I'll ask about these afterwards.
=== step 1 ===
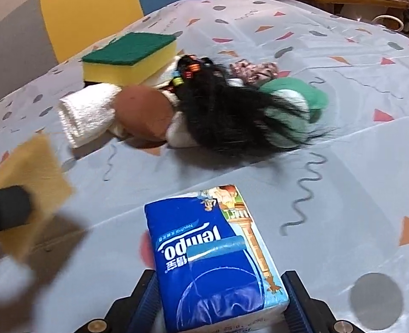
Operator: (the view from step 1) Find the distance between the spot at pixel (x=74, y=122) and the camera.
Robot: 22.9 cm
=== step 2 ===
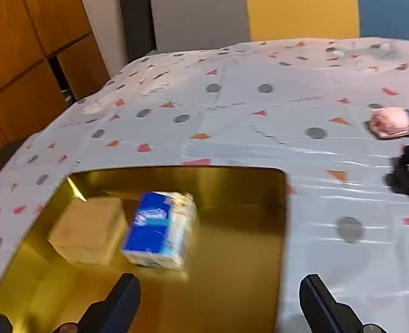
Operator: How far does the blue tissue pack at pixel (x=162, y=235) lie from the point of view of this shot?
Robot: 22.2 cm
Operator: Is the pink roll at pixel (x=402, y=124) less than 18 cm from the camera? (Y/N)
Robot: N
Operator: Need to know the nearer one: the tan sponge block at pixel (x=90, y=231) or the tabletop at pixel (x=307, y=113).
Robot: the tan sponge block
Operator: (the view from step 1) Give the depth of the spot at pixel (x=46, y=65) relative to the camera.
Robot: 87.4 cm
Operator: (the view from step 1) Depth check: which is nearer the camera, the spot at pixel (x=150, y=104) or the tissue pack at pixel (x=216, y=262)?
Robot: the tissue pack at pixel (x=216, y=262)
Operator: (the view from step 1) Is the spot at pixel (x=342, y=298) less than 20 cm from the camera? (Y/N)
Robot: Y
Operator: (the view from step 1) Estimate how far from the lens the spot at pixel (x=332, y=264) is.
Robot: 11.8 cm
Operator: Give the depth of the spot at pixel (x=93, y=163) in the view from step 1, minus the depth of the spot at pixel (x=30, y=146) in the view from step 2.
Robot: -34.4 cm
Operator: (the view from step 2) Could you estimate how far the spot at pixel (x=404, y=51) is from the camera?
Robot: 49.3 cm
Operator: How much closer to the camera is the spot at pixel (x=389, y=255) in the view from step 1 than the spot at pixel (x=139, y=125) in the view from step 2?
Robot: 35.6 cm
